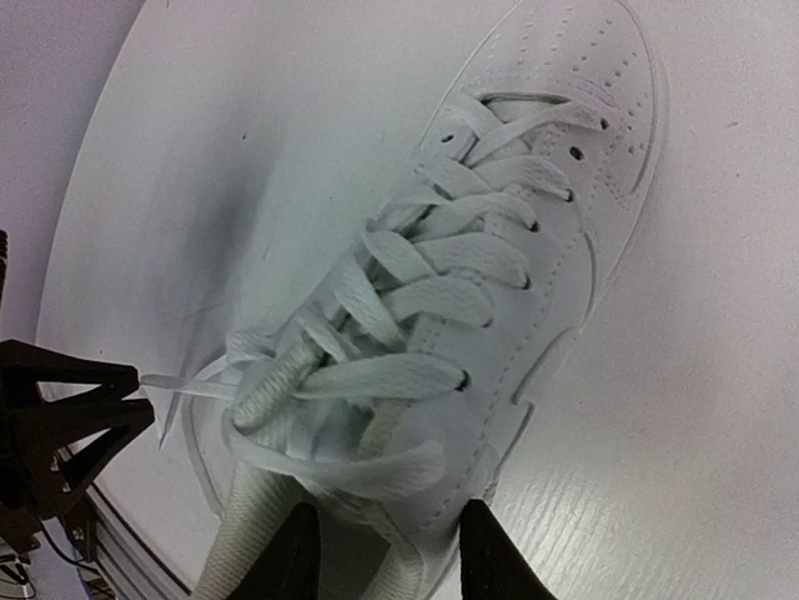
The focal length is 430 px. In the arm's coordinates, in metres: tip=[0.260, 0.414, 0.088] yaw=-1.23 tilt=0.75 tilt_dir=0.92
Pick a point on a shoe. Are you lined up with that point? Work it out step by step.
Shoe: at (387, 411)
Spot straight below the gripper: (399, 516)
Gap right in the image ≈ 0.007 m (as if seen from straight overhead; perspective puts the point's pixel left of the landing spot)
Gap up in the image ≈ 0.028 m
Image right, in the arm's axes = (cos(yaw), sin(yaw)) = (cos(-1.23), sin(-1.23)) = (0.334, -0.942)
Image up, in the arm's axes = (-sin(yaw), cos(yaw)) = (0.942, 0.334)
Move = gap right × image right + gap up × image up = 0.007 × (0.334, -0.942) + 0.028 × (0.942, 0.334) = (0.029, 0.003) m
Target = tip + move = (0.260, 0.414) + (0.029, 0.003) = (0.289, 0.417) m
Length of the move = √(0.029² + 0.003²) = 0.029 m
Lined up (within 0.02 m)? 0.029 ≥ 0.02, so no
